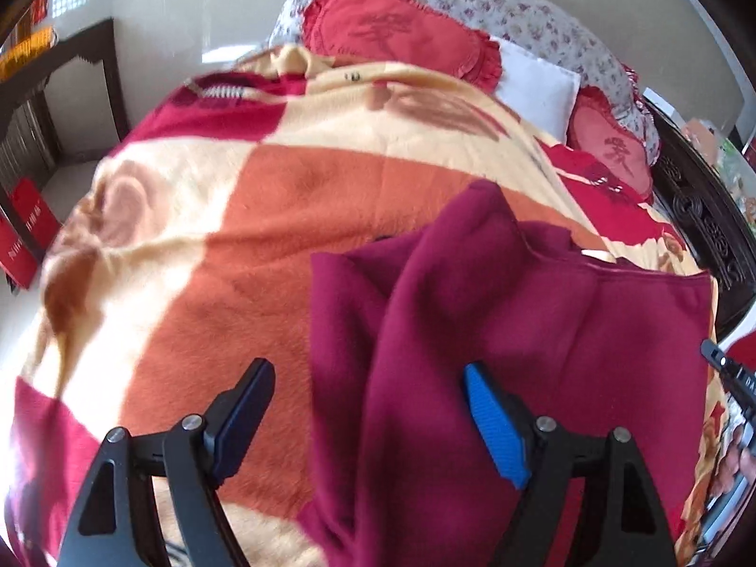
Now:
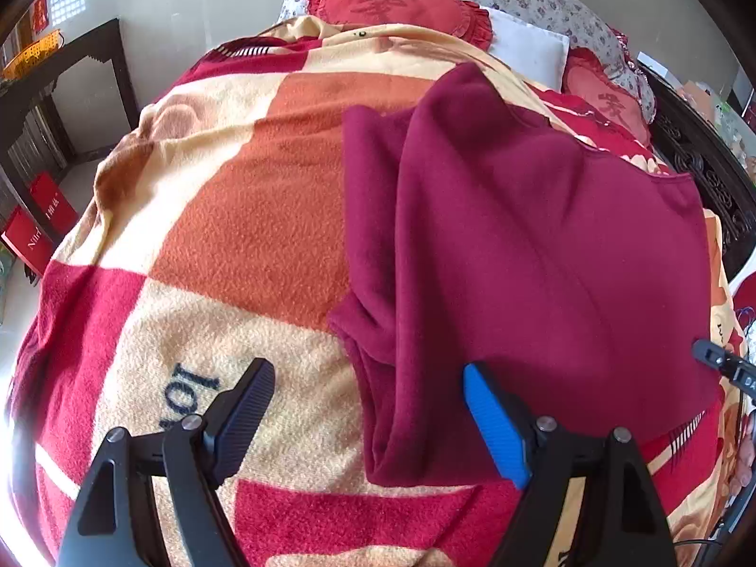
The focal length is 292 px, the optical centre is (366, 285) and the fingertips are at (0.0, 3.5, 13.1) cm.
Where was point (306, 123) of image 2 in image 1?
[268, 246]
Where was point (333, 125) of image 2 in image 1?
[302, 248]
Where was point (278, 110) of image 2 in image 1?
[236, 215]
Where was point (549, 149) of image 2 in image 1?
[562, 289]
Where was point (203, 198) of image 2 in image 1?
[154, 345]
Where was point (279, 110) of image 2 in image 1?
[237, 217]
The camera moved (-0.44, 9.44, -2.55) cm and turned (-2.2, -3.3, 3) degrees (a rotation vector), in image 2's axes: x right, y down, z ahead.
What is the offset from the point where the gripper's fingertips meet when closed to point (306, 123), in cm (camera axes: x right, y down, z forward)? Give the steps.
Match in image 1: (268, 246)
Lens distortion: too large to triangulate
Depth by eye: about 19.2 cm
Right of the camera: about -4.5 cm
Down from the camera: about -12.1 cm
Offset = (right, down, depth) - fingertips = (-4.5, -12.1, 19.2) - (0.0, 3.5, 13.1) = (-4.5, -15.6, 6.1) cm
Between the fingers? no
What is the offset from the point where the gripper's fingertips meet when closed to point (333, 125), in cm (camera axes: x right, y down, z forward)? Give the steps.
Match in image 1: (302, 248)
Lens distortion: too large to triangulate
Depth by eye: about 19.6 cm
Right of the camera: about -2.5 cm
Down from the camera: about -12.1 cm
Offset = (right, down, depth) - fingertips = (-2.5, -12.1, 19.6) - (0.0, 3.5, 13.1) = (-2.5, -15.6, 6.5) cm
Between the fingers? no
